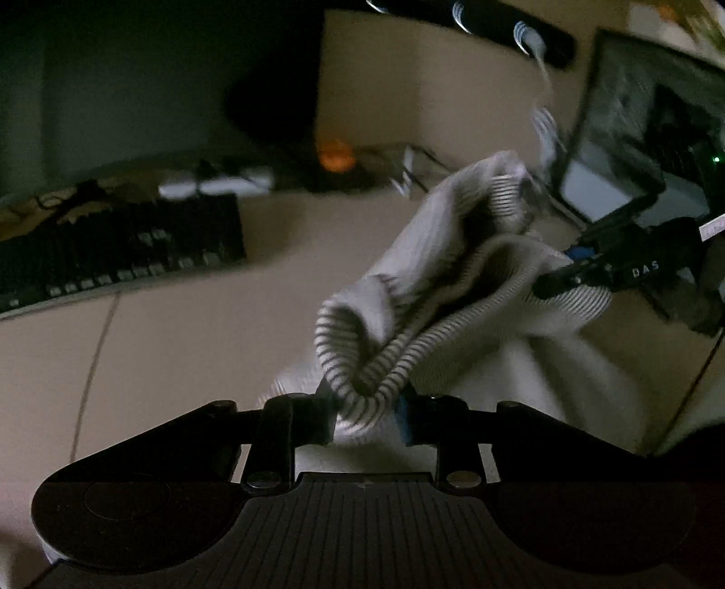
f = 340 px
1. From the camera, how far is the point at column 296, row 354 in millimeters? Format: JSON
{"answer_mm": 273}
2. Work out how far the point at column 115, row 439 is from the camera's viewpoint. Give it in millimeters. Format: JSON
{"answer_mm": 182}
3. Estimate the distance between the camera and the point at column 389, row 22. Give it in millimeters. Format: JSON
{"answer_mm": 401}
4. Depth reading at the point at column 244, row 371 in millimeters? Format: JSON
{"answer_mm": 252}
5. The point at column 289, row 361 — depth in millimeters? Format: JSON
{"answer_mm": 267}
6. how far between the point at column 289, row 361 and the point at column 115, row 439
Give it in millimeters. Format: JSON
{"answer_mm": 157}
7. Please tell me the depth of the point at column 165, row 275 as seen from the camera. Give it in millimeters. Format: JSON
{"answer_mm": 304}
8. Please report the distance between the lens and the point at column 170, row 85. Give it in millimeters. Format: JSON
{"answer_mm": 290}
